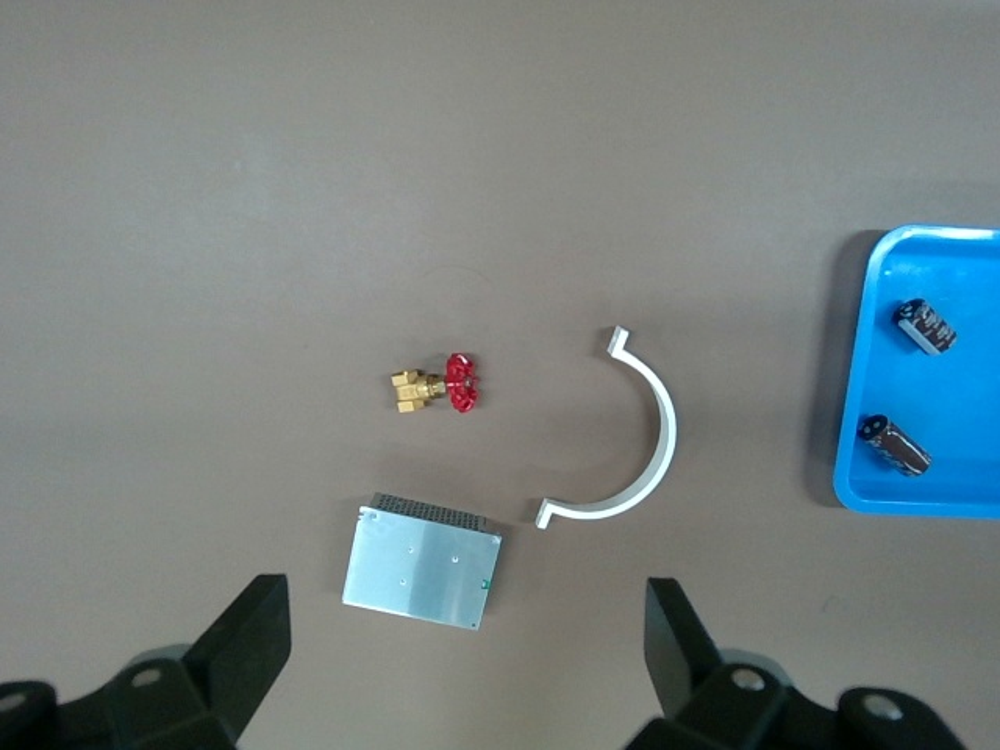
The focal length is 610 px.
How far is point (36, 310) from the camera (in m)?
0.54
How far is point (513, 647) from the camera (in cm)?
61.1
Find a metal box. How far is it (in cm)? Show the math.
Position in the image: (422, 558)
Edge pixels: (353, 546), (493, 575)
Size in the image = sqrt((493 - 353)**2 + (575 - 546)**2) = 143 px
True size ~ 12.9 cm
Depth = focal length * true size / size in the image = 610 * 12.9 / 143 = 55.0 cm
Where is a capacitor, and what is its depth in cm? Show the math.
Position in the image: (880, 433)
Edge pixels: (865, 419), (922, 471)
Size in the image = sqrt((922 - 865)**2 + (471 - 419)**2) = 77 px
True size ~ 6.8 cm
Depth = focal length * true size / size in the image = 610 * 6.8 / 77 = 53.9 cm
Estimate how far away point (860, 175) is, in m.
0.54
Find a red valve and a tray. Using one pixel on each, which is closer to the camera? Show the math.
Red valve: at (460, 378), depth ~ 51.7 cm
Tray: at (942, 397), depth ~ 57.2 cm
Depths: 51.7 < 57.2
Answer: red valve
